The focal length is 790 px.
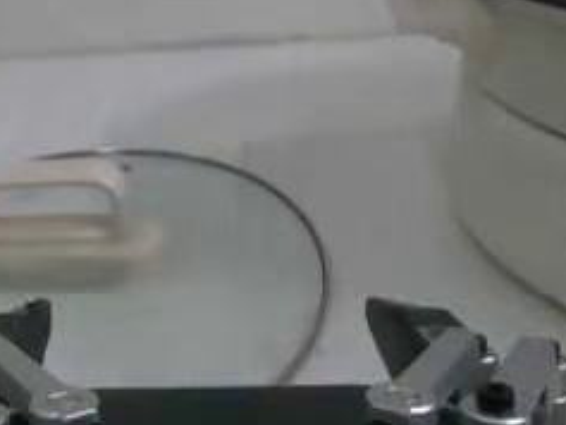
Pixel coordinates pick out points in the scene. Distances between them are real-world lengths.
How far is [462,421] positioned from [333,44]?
0.57m

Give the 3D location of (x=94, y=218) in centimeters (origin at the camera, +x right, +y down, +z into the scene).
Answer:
(-9.9, 0.3, 40.2)

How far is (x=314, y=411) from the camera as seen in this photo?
0.592 ft

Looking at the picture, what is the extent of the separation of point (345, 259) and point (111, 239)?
0.13m

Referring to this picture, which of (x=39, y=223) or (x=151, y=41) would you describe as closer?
(x=39, y=223)

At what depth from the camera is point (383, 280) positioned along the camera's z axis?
0.42m

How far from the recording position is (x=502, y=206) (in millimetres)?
392

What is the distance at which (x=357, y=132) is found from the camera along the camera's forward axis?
56.3 centimetres

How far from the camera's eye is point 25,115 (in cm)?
60.9

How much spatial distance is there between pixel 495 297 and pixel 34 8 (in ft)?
1.65

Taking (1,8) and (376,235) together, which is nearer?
(376,235)

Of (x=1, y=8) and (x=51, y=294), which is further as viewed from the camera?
(x=1, y=8)

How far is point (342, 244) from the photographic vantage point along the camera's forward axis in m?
0.45

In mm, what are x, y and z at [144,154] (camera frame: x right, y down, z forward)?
(-98, -41, 542)

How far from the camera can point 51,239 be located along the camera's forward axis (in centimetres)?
39.9

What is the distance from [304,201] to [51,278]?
158 millimetres

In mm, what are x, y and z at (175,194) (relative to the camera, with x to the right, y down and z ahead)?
(-69, -11, 492)

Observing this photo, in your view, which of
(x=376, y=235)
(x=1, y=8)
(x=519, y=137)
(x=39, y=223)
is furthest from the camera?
(x=1, y=8)

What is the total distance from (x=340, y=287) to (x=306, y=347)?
50 millimetres

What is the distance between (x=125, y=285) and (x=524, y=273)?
19.7cm

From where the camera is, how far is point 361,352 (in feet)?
1.23

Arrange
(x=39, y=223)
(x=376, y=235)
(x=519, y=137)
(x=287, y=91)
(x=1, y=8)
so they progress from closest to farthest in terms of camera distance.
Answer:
(x=519, y=137) < (x=39, y=223) < (x=376, y=235) < (x=287, y=91) < (x=1, y=8)

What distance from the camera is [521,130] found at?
0.36m
